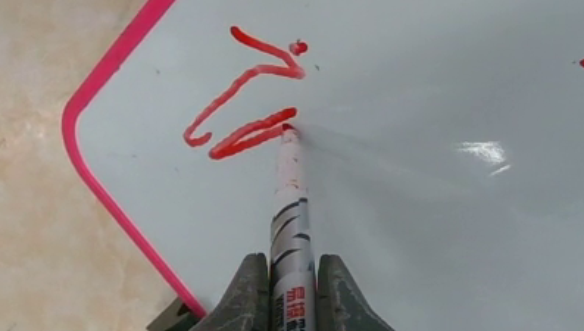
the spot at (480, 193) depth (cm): 16.6
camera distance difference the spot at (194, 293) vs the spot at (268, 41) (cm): 7.6
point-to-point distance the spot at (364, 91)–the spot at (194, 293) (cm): 12.4
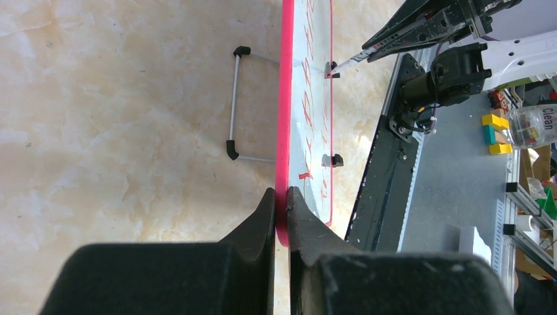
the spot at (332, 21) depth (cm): 50.5
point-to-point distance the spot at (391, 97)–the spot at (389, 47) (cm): 25.7
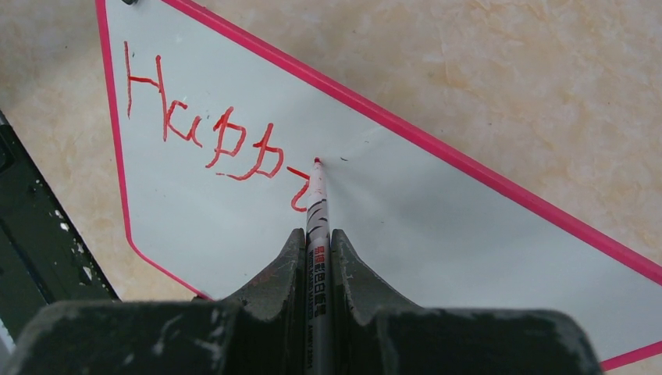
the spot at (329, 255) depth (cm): 11.7
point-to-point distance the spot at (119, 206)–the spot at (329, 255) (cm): 36.6
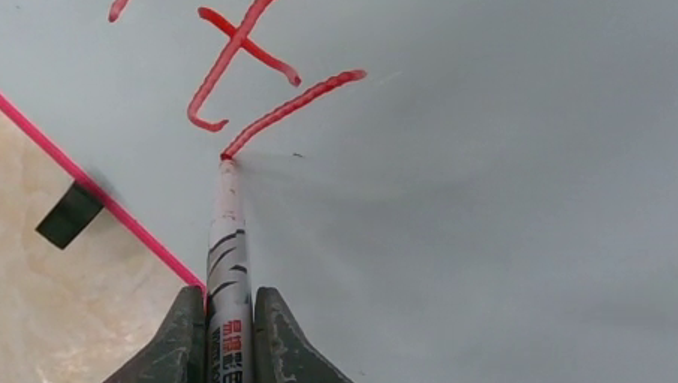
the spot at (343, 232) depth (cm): 18.9
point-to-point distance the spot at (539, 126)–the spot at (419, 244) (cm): 5.0
